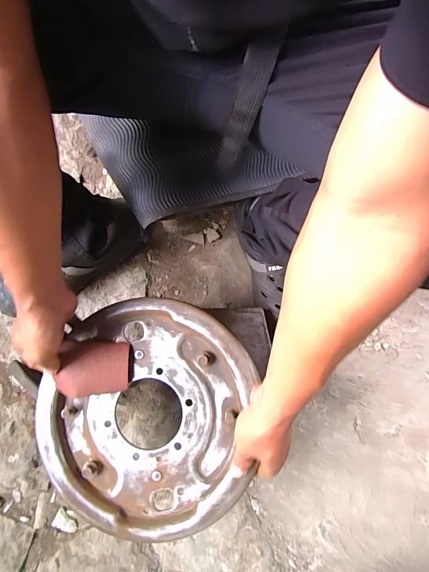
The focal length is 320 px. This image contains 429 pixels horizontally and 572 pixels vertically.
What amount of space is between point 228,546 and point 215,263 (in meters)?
0.463

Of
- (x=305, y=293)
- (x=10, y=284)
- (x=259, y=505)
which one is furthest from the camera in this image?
(x=259, y=505)

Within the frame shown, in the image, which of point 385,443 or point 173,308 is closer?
point 173,308

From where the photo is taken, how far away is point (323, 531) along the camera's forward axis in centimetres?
52.1

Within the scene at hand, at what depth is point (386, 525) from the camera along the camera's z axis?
0.523 meters

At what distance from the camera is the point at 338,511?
1.743 feet

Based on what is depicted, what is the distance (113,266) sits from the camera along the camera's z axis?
23.24 inches

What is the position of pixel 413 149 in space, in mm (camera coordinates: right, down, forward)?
(100, -68, 160)

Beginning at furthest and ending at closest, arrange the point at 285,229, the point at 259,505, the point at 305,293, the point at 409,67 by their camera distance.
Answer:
the point at 259,505 → the point at 285,229 → the point at 305,293 → the point at 409,67

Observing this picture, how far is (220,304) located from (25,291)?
12.84 inches

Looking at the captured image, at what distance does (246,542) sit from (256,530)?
0.073ft

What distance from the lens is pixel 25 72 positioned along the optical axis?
0.766 ft

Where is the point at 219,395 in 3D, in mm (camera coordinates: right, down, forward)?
(6, 144, 422)

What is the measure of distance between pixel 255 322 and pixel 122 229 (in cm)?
26.5

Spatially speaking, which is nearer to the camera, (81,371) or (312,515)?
(81,371)

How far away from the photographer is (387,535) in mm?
519

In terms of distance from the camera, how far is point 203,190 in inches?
18.23

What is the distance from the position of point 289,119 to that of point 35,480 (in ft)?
2.094

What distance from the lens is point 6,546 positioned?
514mm

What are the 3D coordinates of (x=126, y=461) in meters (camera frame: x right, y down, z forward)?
(-0.114, 0.229, 0.418)

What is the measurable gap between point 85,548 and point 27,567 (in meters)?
0.095

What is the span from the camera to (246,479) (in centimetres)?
39.2

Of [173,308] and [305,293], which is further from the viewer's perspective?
[173,308]
